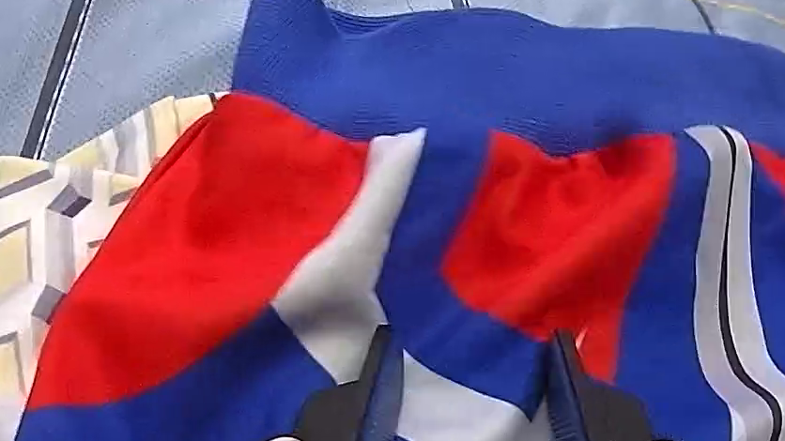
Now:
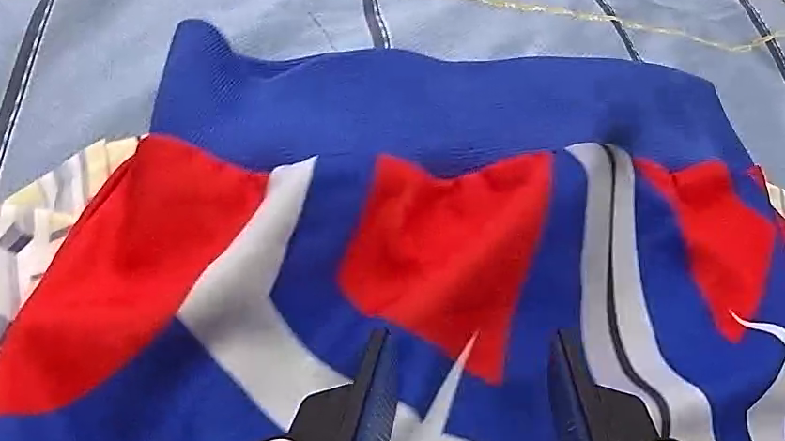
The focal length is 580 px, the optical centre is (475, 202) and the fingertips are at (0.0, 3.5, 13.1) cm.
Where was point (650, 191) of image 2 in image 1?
[765, 180]
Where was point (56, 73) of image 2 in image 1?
[109, 32]
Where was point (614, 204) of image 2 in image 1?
[732, 192]
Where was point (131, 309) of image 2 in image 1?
[208, 288]
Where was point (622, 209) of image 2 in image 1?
[738, 198]
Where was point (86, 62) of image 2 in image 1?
[140, 21]
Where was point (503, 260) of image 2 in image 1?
[620, 249]
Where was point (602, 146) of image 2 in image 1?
[721, 130]
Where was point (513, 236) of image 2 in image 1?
[631, 224]
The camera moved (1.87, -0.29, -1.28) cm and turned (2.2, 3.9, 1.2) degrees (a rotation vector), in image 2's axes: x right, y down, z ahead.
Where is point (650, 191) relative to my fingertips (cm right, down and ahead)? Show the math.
Match in image 1: (765, 180)
Lens distortion: too large to triangulate
Depth ≈ 17.9 cm
Right of the camera ≈ 5.6 cm
Down from the camera ≈ -0.3 cm
Offset = (right, down, depth) - fingertips = (5.6, -0.3, 17.9) - (0.0, 3.5, 13.1) = (5.6, -3.8, 4.8) cm
Between the fingers? no
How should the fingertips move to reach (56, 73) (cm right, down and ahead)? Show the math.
Match in image 1: (109, 32)
Lens distortion: too large to triangulate
Depth ≈ 18.3 cm
Right of the camera ≈ -16.7 cm
Down from the camera ≈ -5.2 cm
Offset = (right, down, depth) - fingertips = (-16.7, -5.2, 18.3) - (0.0, 3.5, 13.1) = (-16.7, -8.7, 5.2) cm
Between the fingers? no
